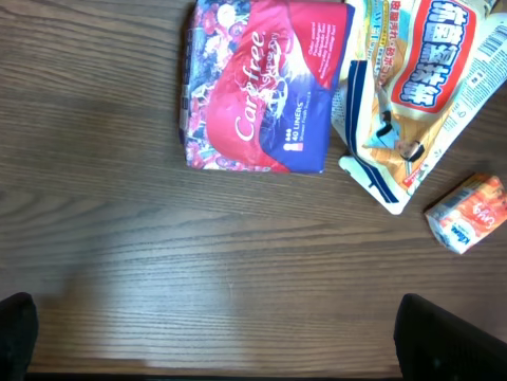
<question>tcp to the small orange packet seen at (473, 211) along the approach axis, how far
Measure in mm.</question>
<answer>237</answer>
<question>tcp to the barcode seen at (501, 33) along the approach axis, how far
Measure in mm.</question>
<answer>240</answer>
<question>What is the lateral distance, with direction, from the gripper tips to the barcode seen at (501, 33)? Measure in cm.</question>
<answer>right 24.0</answer>
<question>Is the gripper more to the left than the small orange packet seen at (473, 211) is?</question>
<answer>yes</answer>
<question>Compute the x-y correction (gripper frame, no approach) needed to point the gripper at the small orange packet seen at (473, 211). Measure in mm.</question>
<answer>right 273, down 101</answer>
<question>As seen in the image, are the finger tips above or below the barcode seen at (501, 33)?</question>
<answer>below</answer>
